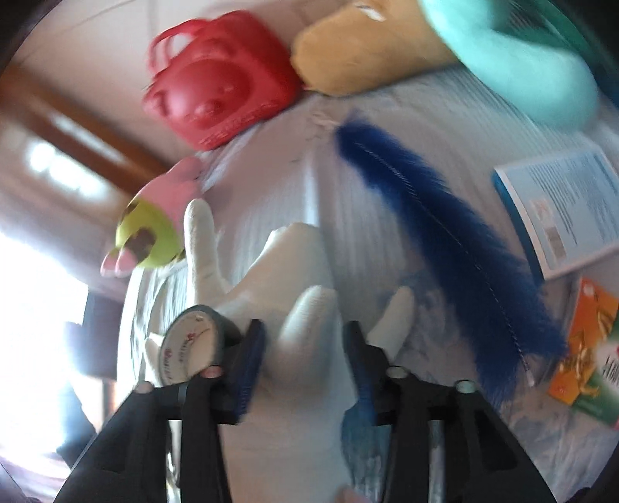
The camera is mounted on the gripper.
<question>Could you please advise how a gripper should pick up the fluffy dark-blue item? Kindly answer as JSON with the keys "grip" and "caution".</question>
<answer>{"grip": "Close gently around its central spine", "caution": "Avoid crushing or pulling out the soft fibres"}</answer>
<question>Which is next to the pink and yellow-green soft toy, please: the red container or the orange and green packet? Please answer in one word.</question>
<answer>Container</answer>
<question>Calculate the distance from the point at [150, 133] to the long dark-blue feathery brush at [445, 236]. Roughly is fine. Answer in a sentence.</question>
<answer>They're about 82 cm apart.</answer>
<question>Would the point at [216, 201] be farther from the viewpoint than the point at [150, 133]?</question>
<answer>No.</answer>
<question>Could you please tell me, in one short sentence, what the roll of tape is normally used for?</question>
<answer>It is normally used for sticking, sealing or wrapping things.</answer>
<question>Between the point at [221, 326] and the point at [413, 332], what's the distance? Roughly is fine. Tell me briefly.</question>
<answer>About 13 cm apart.</answer>
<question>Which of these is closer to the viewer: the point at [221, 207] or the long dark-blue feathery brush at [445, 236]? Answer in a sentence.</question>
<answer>The long dark-blue feathery brush at [445, 236] is nearer.</answer>
